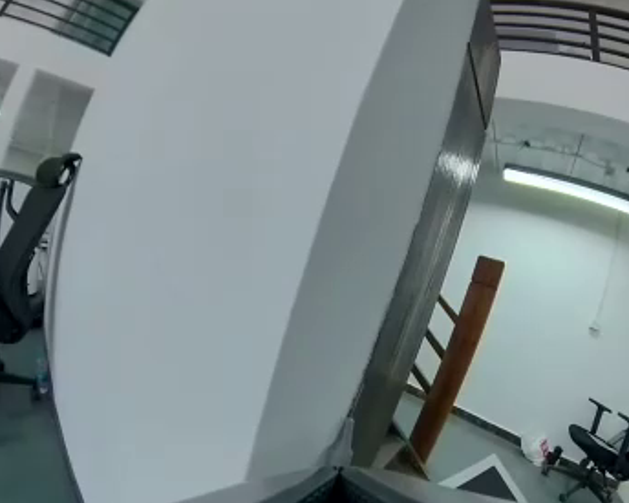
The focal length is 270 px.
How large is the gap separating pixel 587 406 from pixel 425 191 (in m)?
2.828

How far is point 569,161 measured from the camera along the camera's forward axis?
1841 mm

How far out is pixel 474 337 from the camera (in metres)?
1.254

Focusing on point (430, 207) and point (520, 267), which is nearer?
point (430, 207)

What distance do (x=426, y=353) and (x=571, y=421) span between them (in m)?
1.504

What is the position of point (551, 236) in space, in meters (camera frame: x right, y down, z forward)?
(2.120, -0.267, 2.081)

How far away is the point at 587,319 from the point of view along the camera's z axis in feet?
5.579

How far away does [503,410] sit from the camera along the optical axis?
1.850m

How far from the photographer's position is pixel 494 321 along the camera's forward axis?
2.186 meters

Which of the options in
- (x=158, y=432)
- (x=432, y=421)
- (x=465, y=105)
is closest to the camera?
(x=158, y=432)

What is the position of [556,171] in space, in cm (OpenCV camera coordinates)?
(209.1, -86.1, 202.5)

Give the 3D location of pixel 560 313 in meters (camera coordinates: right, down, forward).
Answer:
(2.138, 0.402, 1.857)

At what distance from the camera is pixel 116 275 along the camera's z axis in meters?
0.225

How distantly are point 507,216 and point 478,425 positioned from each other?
200.8cm

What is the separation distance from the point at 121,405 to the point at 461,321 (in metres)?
1.488

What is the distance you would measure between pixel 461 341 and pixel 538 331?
1.360 meters

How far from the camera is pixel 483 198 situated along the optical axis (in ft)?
8.370

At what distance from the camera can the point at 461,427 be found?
1854 mm

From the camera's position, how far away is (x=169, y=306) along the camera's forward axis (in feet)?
0.624

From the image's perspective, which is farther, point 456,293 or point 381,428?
point 456,293

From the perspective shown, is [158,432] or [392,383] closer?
[158,432]

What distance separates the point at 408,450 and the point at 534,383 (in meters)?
1.536

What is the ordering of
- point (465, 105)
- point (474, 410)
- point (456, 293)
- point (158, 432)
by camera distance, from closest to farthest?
point (158, 432), point (465, 105), point (474, 410), point (456, 293)
